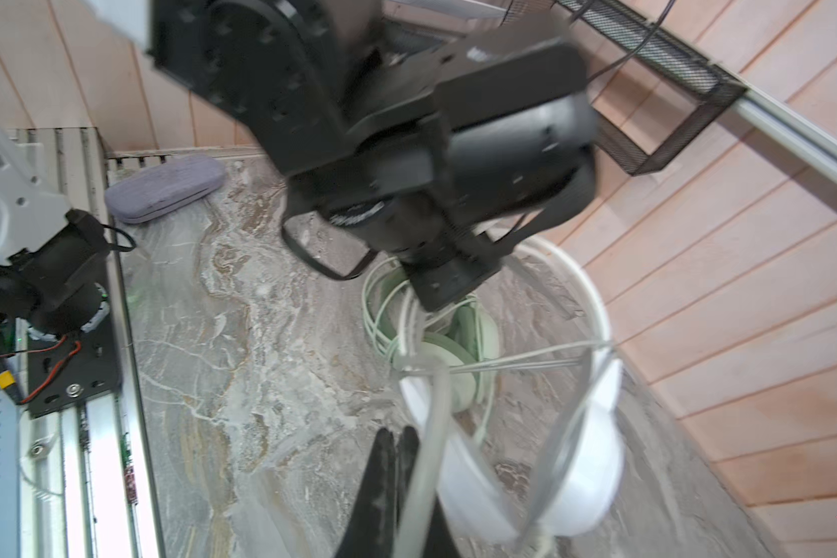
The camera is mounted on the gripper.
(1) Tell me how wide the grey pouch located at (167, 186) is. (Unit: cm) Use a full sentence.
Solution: The physical width of the grey pouch located at (167, 186) comes out to 6.2 cm.
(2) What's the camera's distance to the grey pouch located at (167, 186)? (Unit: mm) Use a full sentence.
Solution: The z-distance from the camera to the grey pouch located at (167, 186) is 483 mm.
